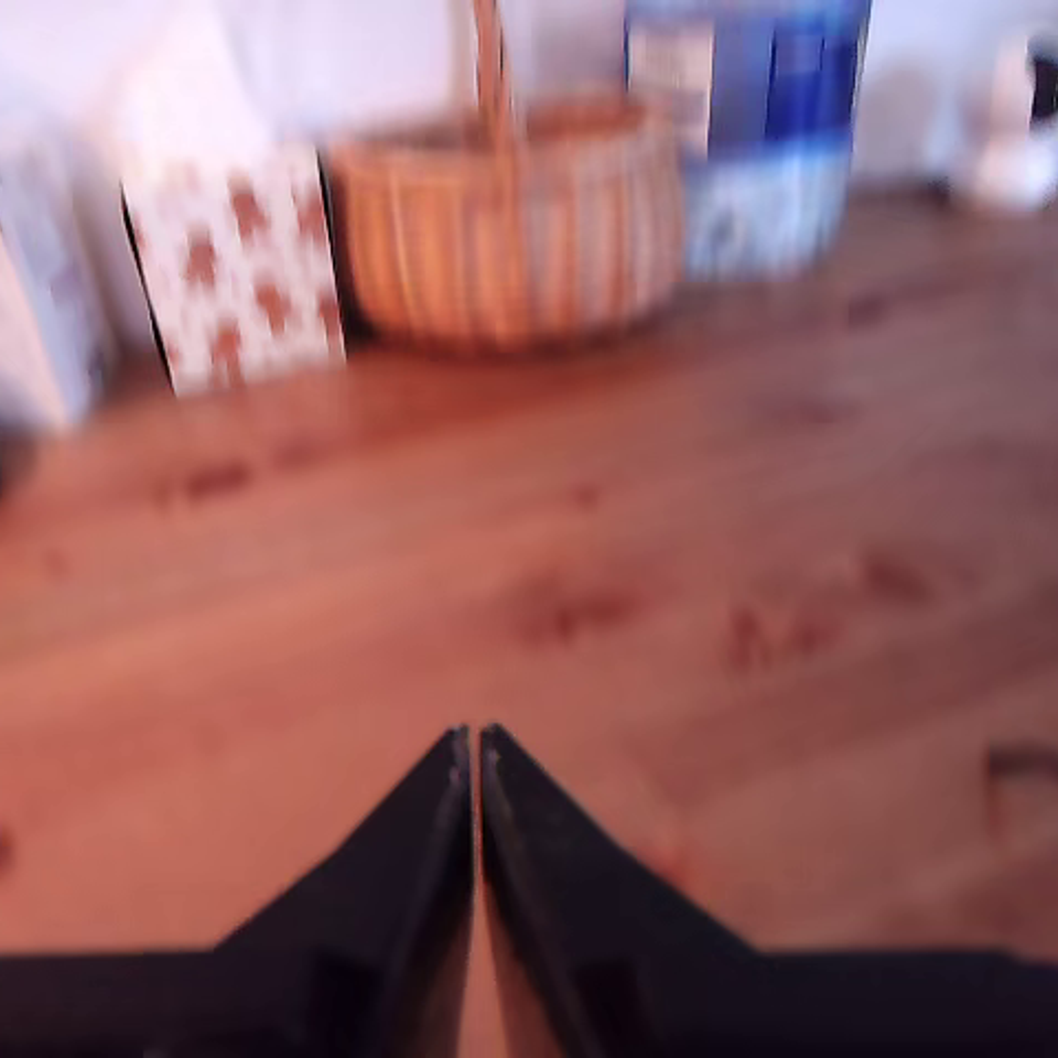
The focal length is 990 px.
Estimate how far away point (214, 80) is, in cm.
62.0
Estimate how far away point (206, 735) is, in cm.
37.2
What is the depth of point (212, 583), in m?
0.45
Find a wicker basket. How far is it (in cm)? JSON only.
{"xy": [492, 232], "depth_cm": 57.1}
